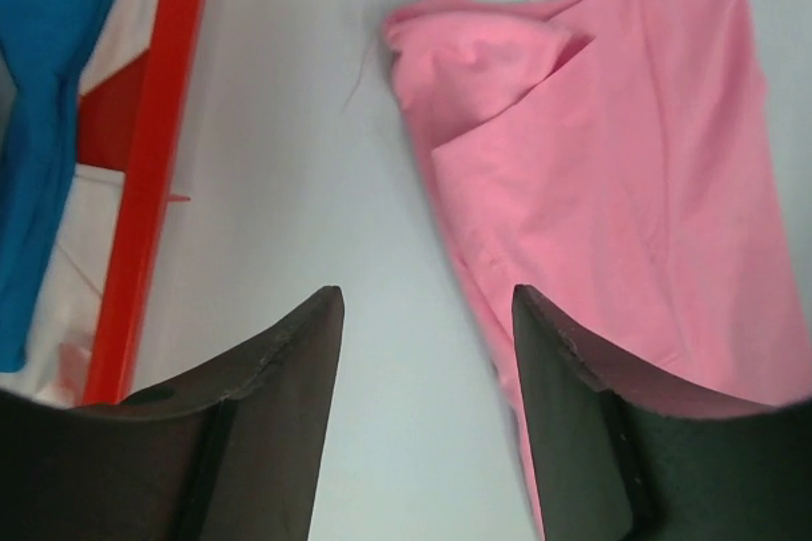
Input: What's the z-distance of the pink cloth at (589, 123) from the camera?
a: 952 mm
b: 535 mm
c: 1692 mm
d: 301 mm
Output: d: 301 mm
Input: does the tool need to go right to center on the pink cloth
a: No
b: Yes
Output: b: Yes
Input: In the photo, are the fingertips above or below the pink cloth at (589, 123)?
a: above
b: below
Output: b: below
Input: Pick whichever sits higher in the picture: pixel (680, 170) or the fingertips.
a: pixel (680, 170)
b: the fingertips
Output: a: pixel (680, 170)
